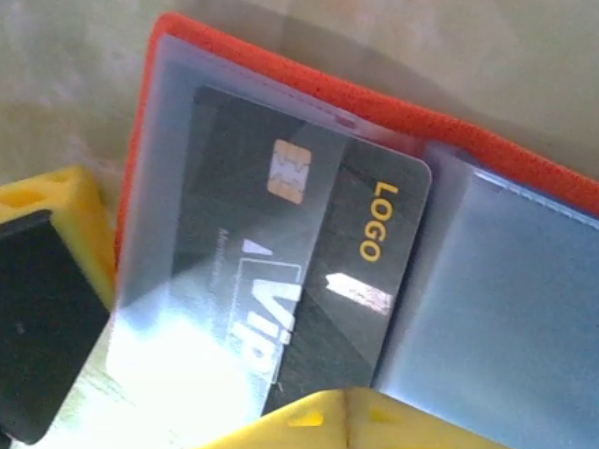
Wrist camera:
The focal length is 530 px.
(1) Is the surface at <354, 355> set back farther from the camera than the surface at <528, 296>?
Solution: yes
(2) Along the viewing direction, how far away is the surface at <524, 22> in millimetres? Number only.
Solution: 85
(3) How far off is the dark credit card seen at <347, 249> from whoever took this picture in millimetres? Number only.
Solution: 101
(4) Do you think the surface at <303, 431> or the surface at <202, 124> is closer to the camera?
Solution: surface at <303, 431>
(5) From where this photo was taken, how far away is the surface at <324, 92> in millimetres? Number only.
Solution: 102
